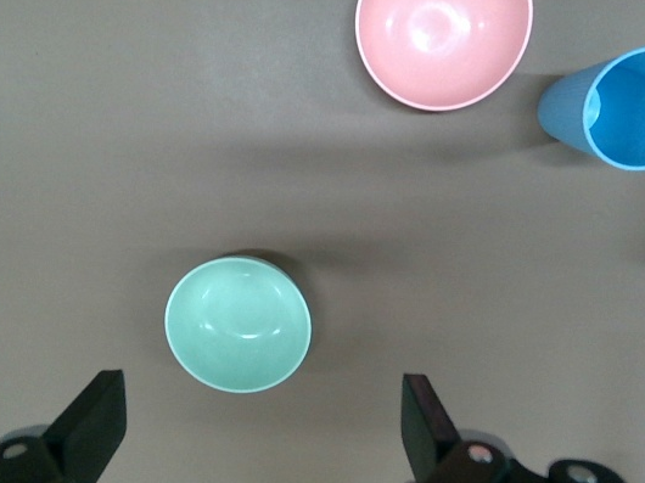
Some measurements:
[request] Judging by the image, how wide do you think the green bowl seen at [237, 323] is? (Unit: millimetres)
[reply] 132 mm or so.
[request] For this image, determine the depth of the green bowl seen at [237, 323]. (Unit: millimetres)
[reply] 478 mm or so.
